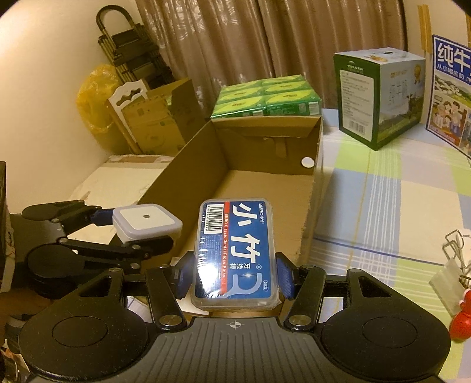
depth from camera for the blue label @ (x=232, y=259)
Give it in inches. 5 inches
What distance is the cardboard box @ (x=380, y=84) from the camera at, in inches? 12 inches
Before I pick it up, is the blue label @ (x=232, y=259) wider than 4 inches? nope
